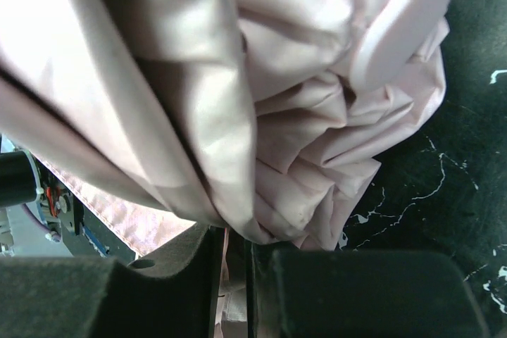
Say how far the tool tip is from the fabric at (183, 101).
9.1 cm
